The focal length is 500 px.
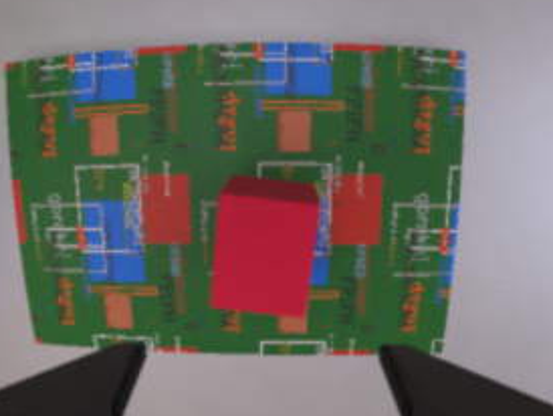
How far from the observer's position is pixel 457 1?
245mm

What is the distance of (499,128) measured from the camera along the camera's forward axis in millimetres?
259

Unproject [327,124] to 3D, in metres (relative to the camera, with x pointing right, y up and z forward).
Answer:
(0.026, 0.042, 0.244)

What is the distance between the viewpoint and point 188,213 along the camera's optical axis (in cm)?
25.5

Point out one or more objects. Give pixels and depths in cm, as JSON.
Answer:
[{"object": "block", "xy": [265, 245], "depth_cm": 20.2}, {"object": "book", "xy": [212, 118], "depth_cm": 24.5}]

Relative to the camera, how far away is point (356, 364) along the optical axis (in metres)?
0.29

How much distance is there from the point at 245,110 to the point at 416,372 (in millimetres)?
172

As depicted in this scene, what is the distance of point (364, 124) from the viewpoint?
0.800ft

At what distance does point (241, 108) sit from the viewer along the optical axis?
0.24 metres

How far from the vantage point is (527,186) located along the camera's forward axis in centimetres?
26.5

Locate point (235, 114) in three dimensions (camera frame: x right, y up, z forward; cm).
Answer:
(-2.0, 4.7, 24.4)

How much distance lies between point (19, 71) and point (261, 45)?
0.436ft

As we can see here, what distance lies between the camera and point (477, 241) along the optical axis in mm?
272
